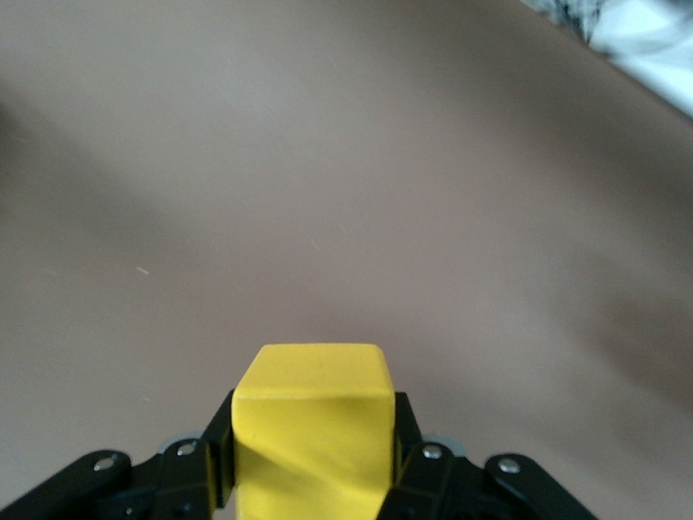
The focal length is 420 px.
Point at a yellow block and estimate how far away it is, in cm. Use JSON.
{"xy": [314, 405], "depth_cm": 12.9}
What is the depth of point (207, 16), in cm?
41.6
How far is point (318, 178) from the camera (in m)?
0.43
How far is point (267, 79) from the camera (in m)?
0.42
